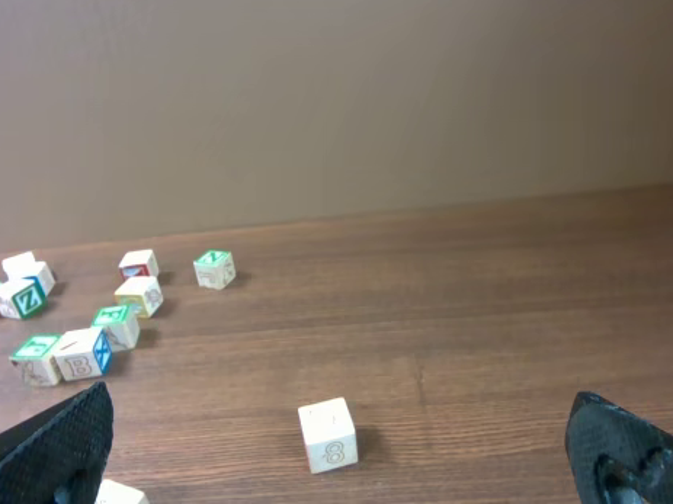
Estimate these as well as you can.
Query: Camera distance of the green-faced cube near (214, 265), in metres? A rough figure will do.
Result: 0.48 m
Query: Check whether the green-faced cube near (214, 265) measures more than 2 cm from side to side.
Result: yes
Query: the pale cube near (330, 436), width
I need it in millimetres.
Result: 30 mm
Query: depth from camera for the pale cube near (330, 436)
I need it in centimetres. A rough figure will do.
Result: 28 cm
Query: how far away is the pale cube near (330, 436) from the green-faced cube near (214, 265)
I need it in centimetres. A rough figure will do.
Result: 26 cm
